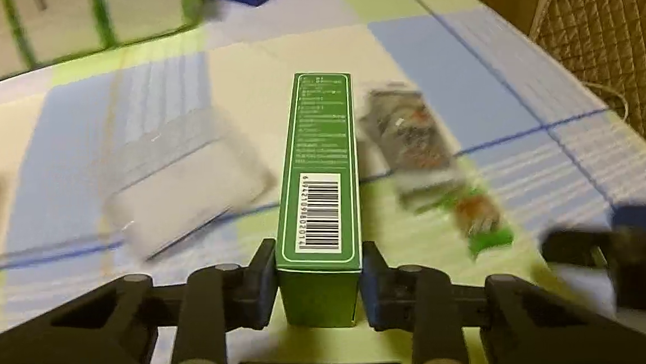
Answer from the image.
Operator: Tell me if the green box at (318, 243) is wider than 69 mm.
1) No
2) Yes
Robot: 1) No
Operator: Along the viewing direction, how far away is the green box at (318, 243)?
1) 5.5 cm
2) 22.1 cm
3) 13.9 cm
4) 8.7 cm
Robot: 3) 13.9 cm
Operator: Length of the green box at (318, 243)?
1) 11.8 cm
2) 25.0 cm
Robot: 1) 11.8 cm
